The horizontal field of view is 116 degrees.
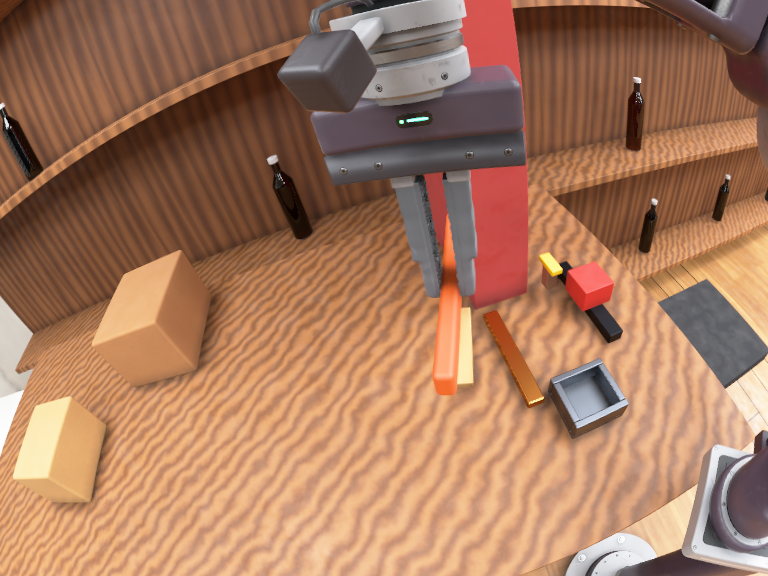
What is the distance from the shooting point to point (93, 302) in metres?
1.35

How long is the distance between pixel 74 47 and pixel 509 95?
1352 millimetres

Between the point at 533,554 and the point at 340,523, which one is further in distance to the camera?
the point at 340,523

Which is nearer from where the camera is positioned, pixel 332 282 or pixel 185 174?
pixel 332 282

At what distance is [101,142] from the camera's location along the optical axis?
2.509ft

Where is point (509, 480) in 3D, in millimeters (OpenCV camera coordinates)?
(189, 290, 500)

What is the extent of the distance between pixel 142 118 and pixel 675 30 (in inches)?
77.63

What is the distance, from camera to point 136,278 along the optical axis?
34.02 inches

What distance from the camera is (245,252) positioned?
129.5 cm

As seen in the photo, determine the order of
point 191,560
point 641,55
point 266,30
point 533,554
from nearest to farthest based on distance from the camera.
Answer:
point 533,554, point 191,560, point 266,30, point 641,55

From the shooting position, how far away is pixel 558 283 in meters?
0.76

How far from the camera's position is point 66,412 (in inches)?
24.44

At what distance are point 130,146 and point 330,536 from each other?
4.105 feet

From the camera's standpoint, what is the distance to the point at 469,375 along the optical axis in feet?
2.10

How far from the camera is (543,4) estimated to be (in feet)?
2.46

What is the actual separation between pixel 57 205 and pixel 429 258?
4.983 feet

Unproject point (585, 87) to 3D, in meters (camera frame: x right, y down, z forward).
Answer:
(0.764, -0.760, 1.160)

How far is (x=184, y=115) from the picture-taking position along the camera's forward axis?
99.8 cm

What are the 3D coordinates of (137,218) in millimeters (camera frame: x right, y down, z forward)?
(-903, -254, 1173)

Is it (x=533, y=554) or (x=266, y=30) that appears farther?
(x=266, y=30)

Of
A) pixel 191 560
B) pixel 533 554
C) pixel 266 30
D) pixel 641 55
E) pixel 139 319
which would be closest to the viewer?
pixel 533 554

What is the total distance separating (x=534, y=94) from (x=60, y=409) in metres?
1.70

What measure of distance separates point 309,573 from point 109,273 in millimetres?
1401
